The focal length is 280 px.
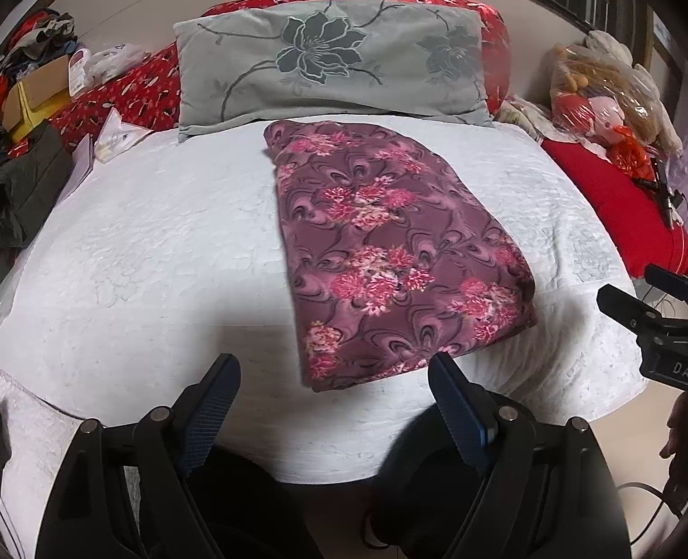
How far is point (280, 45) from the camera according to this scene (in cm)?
36.6

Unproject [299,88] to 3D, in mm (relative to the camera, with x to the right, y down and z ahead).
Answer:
(-77, -338, 408)

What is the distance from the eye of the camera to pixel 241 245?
0.852ft

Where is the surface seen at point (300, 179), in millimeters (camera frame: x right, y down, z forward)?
(-44, -100, 266)

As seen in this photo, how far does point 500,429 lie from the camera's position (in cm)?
6.3

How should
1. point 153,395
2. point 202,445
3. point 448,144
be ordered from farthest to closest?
point 448,144 → point 153,395 → point 202,445

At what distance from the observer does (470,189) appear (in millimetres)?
321

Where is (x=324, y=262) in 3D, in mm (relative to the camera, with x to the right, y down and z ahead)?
(-16, -13, 221)

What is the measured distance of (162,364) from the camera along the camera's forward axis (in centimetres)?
18.3

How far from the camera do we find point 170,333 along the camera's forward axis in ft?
0.657

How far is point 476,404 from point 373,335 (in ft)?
0.394

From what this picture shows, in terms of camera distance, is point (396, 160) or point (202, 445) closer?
point (202, 445)

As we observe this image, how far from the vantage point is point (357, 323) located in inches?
7.67

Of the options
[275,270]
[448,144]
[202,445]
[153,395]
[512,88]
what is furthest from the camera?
[512,88]

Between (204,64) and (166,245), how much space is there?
0.379 m

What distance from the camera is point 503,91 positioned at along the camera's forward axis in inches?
19.88

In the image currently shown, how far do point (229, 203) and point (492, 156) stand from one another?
1.342 feet

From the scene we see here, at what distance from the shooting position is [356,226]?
0.240 meters

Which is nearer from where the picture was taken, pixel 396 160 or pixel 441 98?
pixel 396 160

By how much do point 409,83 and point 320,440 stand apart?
0.557m

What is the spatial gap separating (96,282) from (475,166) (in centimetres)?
52.7

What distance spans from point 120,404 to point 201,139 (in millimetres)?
452

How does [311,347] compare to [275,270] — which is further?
[275,270]
